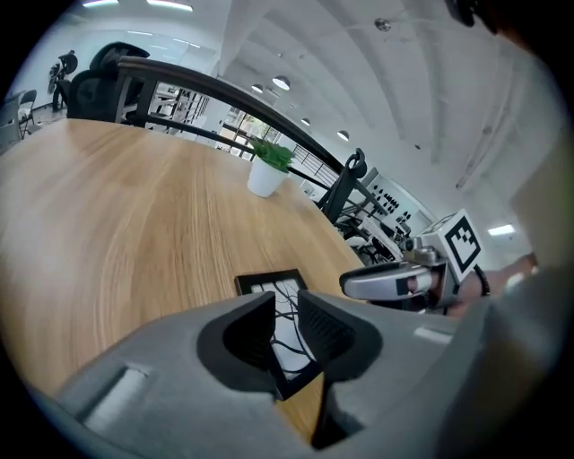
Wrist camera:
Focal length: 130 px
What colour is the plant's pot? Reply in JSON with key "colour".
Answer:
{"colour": "white"}
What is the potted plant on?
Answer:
The potted plant is on the wooden table.
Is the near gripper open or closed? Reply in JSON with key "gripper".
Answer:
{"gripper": "open"}
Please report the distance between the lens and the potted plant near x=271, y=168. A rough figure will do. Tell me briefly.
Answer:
Its depth is about 325 mm.
